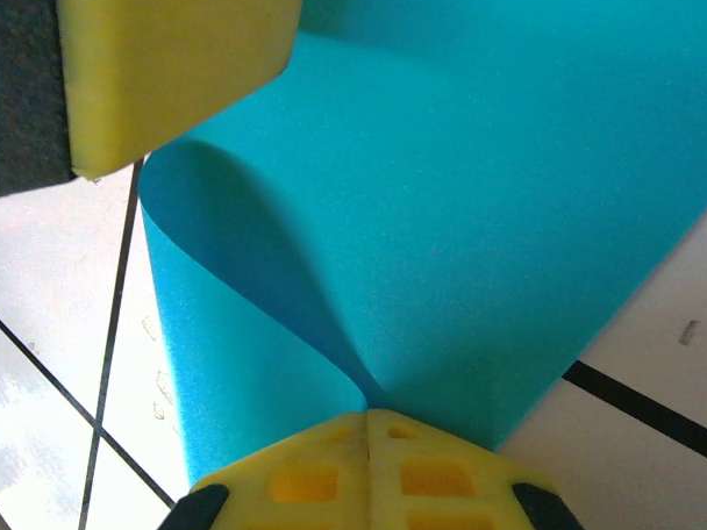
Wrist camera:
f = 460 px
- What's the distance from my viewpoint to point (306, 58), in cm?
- 9.0 cm.
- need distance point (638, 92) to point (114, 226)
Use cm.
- 13.1 cm.
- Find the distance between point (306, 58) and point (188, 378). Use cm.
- 8.4 cm.
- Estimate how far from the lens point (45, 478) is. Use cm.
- 18.3 cm.
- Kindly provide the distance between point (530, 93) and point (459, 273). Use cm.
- 3.1 cm.
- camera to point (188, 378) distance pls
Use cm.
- 12.0 cm.
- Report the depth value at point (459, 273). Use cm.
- 8.0 cm.
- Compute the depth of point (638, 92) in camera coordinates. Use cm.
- 6.3 cm.
